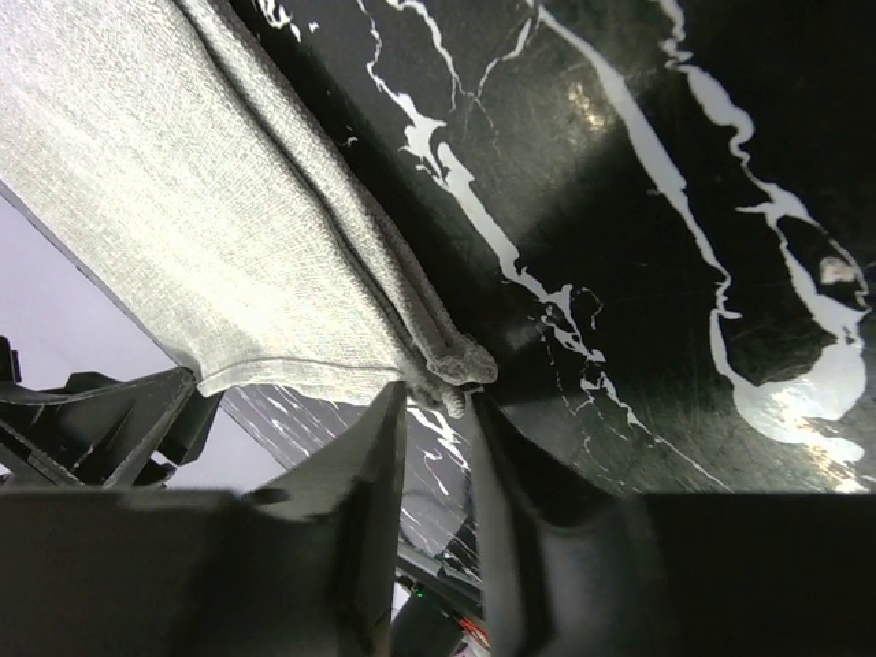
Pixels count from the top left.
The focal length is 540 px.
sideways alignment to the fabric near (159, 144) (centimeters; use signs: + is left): +8
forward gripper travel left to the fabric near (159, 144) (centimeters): 7
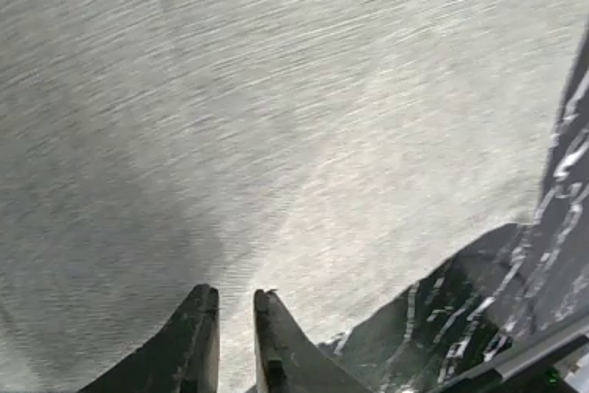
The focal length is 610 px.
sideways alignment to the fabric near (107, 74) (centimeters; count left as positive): +3
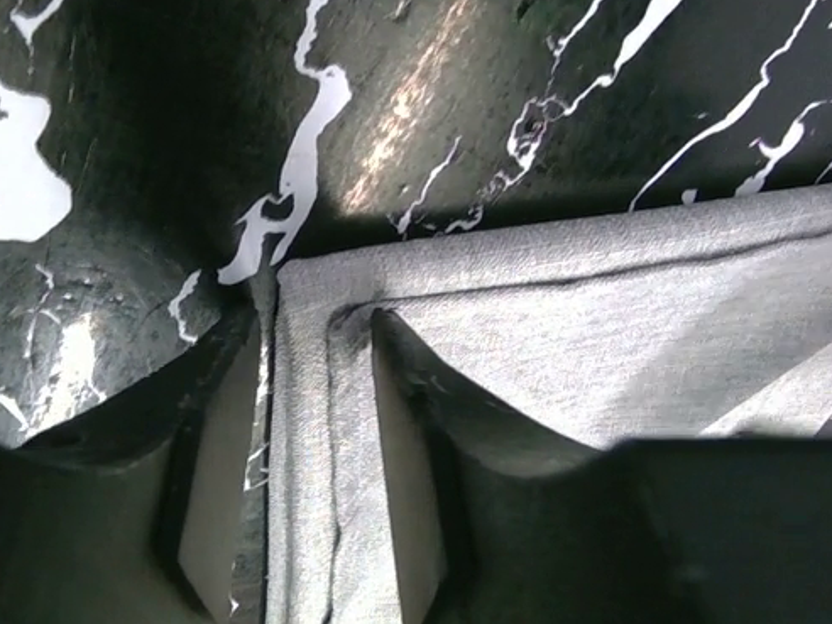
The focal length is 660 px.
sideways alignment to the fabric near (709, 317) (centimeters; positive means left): -12
